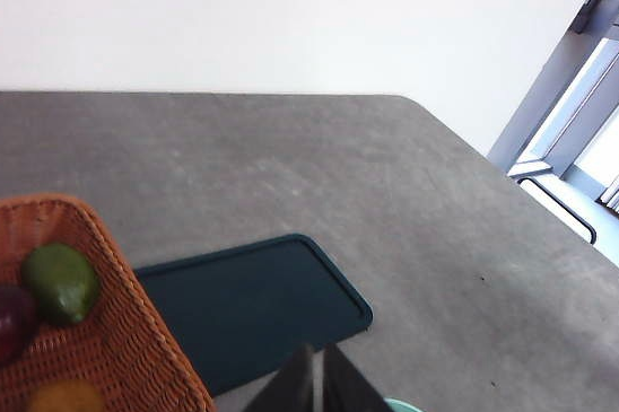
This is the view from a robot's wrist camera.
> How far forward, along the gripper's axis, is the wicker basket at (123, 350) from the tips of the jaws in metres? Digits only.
0.271
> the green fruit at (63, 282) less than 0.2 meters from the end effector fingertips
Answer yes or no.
No.
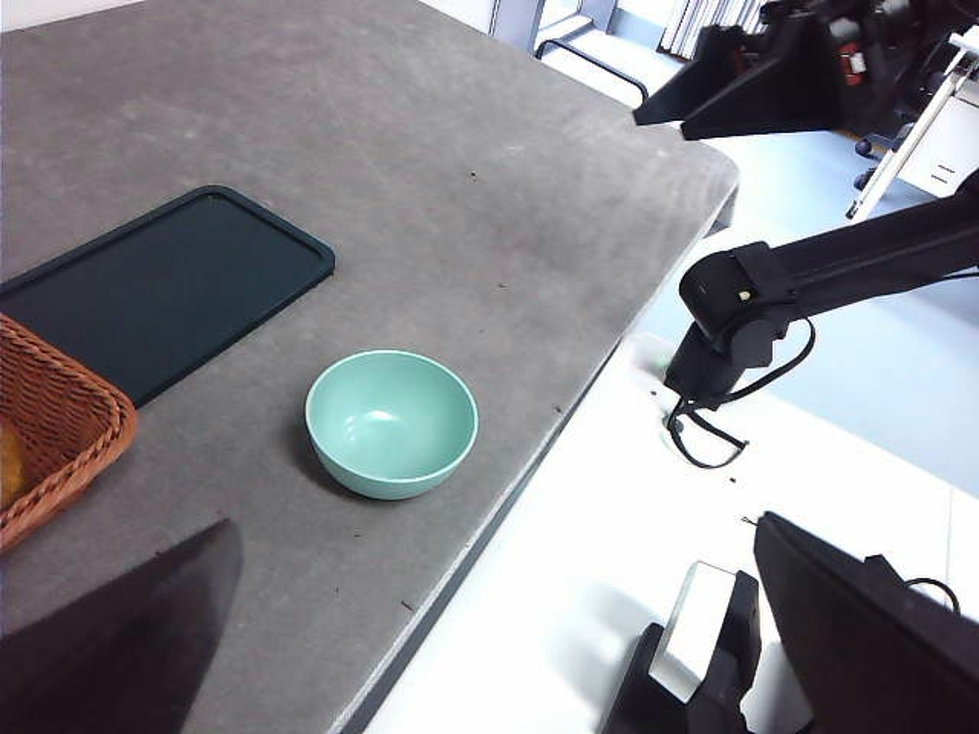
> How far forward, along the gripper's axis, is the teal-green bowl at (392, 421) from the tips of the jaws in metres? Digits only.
0.400
